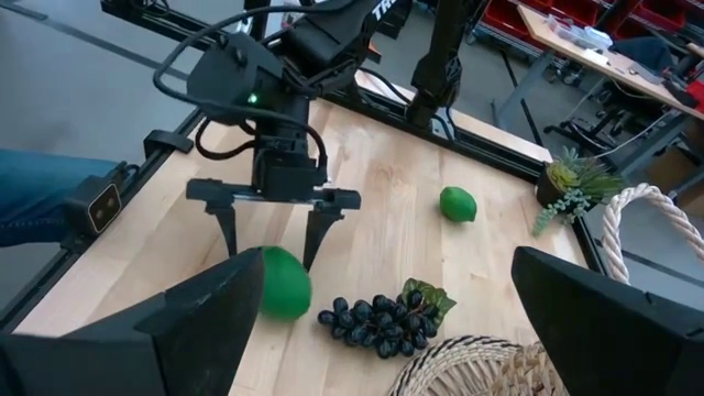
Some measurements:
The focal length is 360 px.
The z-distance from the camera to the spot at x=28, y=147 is 1.28 meters.
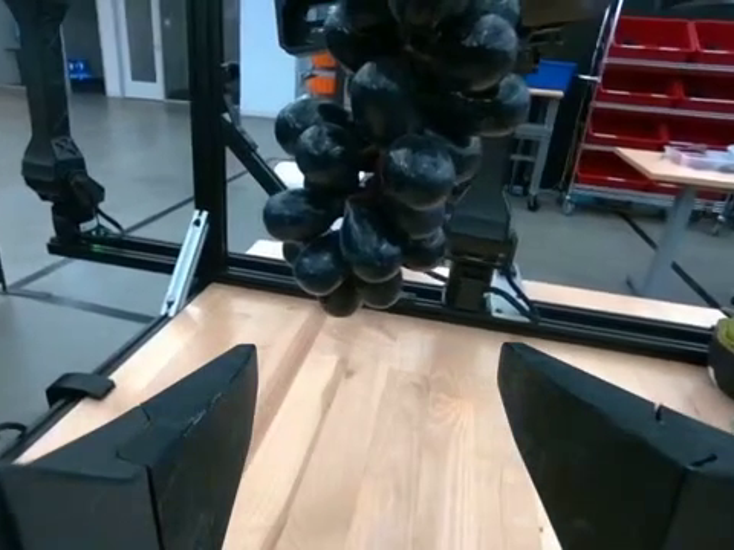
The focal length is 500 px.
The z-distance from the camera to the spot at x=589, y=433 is 0.08 meters.
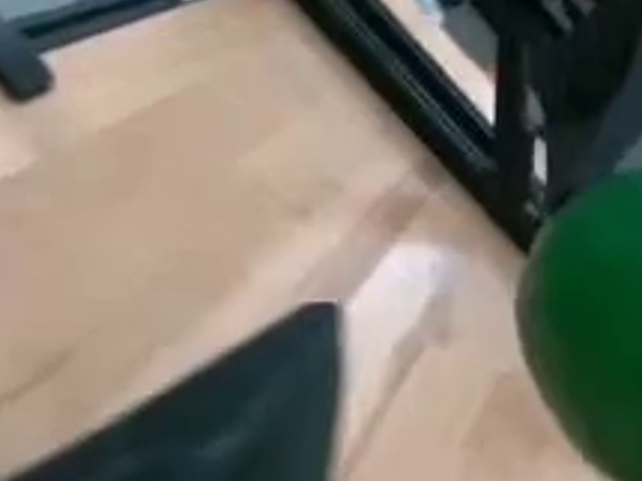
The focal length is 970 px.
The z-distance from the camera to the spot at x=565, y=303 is 0.18 meters.
